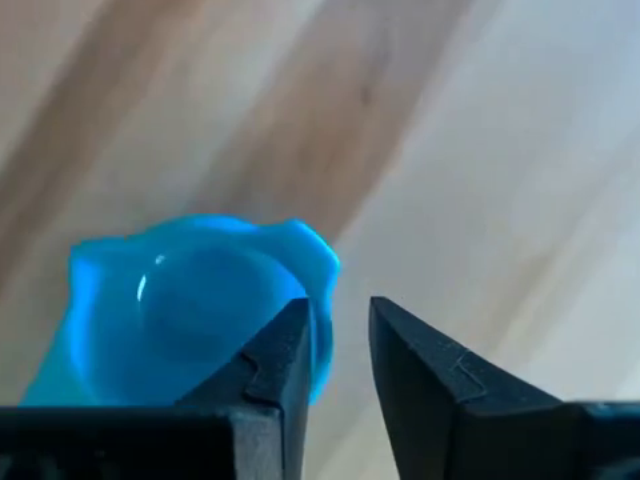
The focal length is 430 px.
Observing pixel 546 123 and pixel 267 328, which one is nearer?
pixel 267 328

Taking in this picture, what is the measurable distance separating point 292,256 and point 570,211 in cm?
10.0

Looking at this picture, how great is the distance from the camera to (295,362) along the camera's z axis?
0.07m

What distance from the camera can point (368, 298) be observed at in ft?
0.46

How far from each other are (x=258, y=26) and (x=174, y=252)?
0.218 ft

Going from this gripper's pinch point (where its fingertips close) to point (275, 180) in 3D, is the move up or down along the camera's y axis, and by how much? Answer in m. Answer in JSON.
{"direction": "up", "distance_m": 0.036}

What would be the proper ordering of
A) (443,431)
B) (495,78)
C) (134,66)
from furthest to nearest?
1. (495,78)
2. (134,66)
3. (443,431)

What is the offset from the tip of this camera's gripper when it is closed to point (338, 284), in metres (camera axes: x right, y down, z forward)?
(-0.001, -0.005, 0.028)

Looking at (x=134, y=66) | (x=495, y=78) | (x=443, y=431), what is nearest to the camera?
(x=443, y=431)

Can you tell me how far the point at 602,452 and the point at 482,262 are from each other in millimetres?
116

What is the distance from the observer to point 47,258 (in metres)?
0.12

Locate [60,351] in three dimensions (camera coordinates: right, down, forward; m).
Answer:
(-0.072, 0.031, 0.116)

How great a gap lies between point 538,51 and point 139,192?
12.9 cm

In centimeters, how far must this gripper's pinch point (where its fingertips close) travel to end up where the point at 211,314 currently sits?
3.9

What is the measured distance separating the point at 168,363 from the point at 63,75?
0.08m

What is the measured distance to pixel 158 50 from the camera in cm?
11.3

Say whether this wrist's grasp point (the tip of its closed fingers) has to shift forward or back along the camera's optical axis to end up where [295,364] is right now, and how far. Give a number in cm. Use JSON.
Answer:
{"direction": "back", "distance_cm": 3.8}

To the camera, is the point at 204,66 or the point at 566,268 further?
the point at 566,268

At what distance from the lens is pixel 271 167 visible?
4.95 inches

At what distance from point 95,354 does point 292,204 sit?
2.68 inches

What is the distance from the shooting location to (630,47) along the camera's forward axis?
0.14 m

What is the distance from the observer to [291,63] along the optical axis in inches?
4.78

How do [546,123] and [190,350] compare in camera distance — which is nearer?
[190,350]

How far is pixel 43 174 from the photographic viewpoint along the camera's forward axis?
112 millimetres

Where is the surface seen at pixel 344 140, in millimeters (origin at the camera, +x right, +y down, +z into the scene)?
(7, -30, 129)

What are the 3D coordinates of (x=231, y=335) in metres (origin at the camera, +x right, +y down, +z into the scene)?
(-0.026, 0.027, 0.123)

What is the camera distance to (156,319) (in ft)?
0.39
